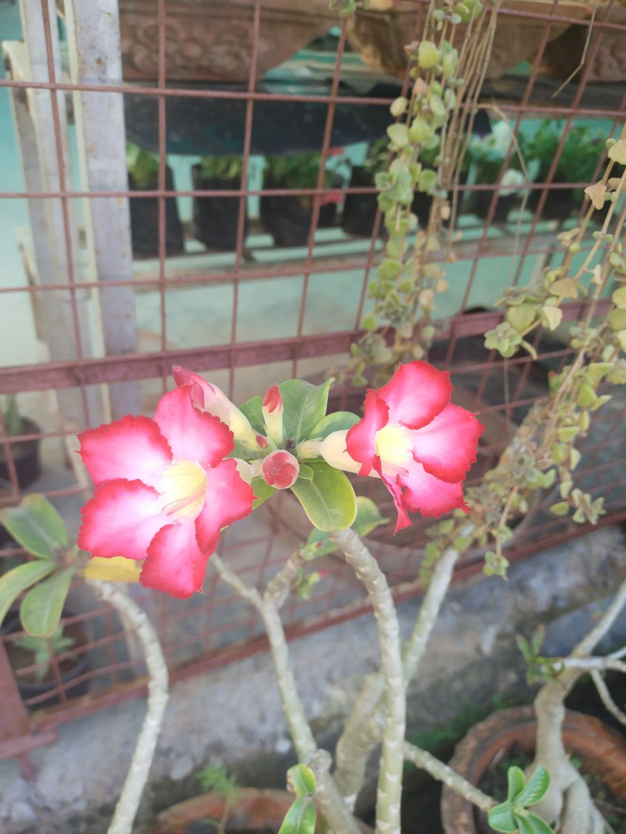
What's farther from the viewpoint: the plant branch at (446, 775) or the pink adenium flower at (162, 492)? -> the plant branch
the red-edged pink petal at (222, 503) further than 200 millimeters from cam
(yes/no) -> yes
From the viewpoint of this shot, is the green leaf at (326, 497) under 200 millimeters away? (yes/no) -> no
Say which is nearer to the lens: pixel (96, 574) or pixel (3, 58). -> pixel (96, 574)
